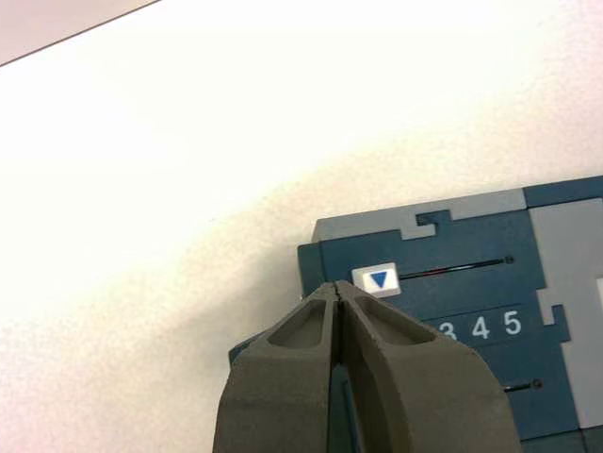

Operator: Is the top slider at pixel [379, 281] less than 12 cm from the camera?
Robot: No.
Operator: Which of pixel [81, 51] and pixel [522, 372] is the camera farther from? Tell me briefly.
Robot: My answer is pixel [81, 51].
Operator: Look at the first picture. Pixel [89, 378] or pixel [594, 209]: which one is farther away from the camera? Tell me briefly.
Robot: Pixel [89, 378] is farther.
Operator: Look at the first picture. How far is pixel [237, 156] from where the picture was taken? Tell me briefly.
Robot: I'd estimate 28.3 cm.
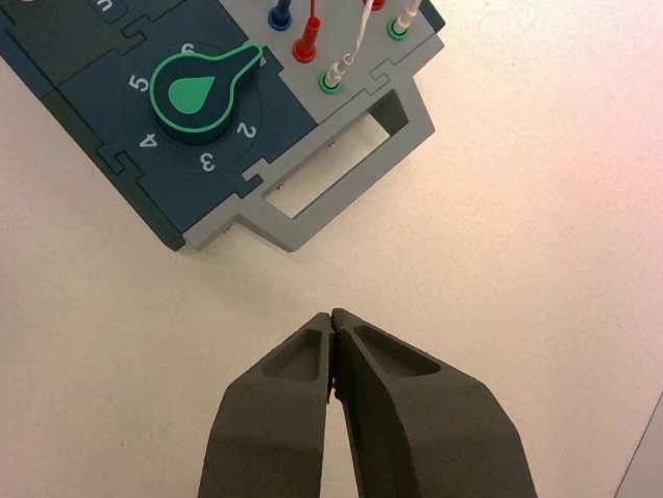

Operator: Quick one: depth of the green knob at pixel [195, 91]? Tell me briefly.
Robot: 21.7 cm from the camera.
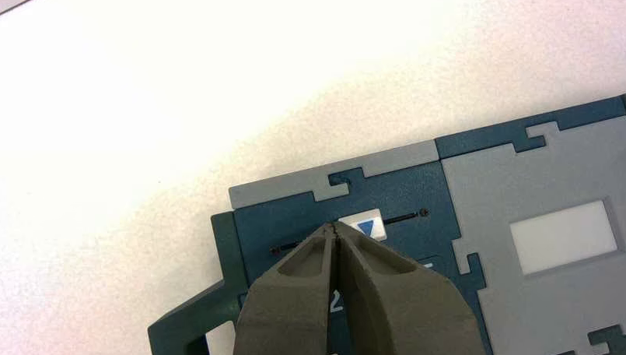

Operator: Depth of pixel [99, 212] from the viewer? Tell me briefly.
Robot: Its depth is about 23.3 cm.
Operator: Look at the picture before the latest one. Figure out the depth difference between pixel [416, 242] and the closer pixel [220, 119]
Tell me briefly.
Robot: By about 14.5 cm.
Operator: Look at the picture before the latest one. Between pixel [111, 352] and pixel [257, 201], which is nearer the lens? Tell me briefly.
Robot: Pixel [257, 201] is the nearer one.
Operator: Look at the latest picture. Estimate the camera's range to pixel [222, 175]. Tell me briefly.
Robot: I'd say 24.0 cm.
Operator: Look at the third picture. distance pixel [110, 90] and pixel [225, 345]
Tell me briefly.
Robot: 19.8 cm or so.
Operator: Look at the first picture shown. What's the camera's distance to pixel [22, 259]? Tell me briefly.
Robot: Roughly 27.0 cm.
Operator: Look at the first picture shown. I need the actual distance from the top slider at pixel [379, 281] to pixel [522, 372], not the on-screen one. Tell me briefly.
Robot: Straight line: 7.5 cm.
